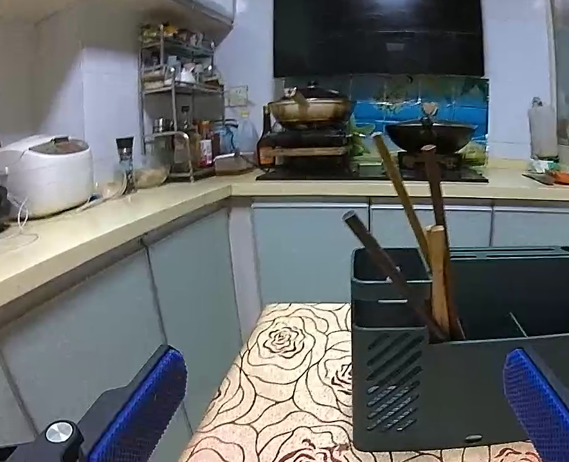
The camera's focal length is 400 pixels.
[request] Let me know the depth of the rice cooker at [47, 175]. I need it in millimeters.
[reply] 878 millimeters.
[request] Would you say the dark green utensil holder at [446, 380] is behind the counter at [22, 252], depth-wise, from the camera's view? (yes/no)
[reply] No
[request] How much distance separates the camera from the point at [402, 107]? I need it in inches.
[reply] 60.6 inches.
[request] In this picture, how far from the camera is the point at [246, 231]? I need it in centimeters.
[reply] The depth is 126.4 centimeters.
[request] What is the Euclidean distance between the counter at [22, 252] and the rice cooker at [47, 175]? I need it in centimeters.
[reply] 34.1 centimeters or so.
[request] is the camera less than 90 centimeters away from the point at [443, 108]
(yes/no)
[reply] No
